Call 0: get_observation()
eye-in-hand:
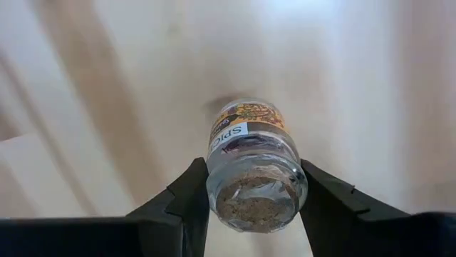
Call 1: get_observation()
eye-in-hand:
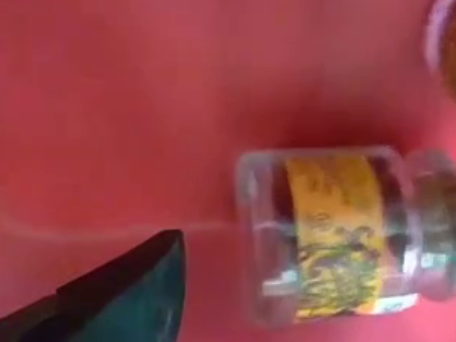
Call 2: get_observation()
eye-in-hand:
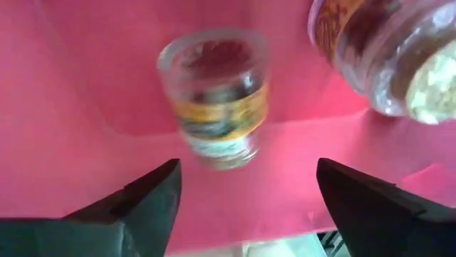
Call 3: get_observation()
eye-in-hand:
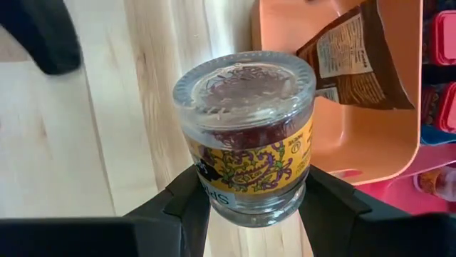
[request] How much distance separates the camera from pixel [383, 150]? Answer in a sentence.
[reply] From where the picture was taken, pixel [383, 150] is about 24.0 cm away.
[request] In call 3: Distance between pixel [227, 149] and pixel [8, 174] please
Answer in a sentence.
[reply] In the real scene, pixel [227, 149] and pixel [8, 174] are separated by 23.9 cm, point to point.
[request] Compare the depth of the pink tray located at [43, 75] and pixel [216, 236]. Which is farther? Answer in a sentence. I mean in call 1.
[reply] Comparing how far the pink tray located at [43, 75] and pixel [216, 236] are from the camera, the farther is pixel [216, 236].
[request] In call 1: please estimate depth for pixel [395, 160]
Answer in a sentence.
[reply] The scene depth at pixel [395, 160] is 10.8 cm.
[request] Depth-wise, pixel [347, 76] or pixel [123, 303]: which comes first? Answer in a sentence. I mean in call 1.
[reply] From the camera's viewpoint, the closer of pixel [347, 76] and pixel [123, 303] is pixel [123, 303].
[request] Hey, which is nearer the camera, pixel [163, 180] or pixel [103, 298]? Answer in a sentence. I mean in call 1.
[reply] Comparing pixel [163, 180] and pixel [103, 298], the smaller distance from the camera belongs to pixel [103, 298].
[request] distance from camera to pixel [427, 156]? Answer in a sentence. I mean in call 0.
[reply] In camera coordinates, pixel [427, 156] has a depth of 17.2 cm.
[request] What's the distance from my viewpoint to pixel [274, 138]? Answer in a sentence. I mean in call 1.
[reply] From the lens, pixel [274, 138] is about 12.4 cm away.
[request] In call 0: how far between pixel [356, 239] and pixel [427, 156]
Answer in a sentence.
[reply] A straight line from pixel [356, 239] to pixel [427, 156] would be 16.0 cm long.
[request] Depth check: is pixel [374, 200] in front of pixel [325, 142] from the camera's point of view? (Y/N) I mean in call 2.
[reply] Y
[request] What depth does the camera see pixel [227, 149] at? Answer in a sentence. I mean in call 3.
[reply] Relative to the camera, pixel [227, 149] sits at a depth of 6.1 cm.
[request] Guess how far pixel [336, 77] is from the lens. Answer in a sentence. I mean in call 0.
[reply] Pixel [336, 77] sits 15.4 cm from the camera.
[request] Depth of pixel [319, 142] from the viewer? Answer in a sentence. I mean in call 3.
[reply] The depth of pixel [319, 142] is 26.7 cm.
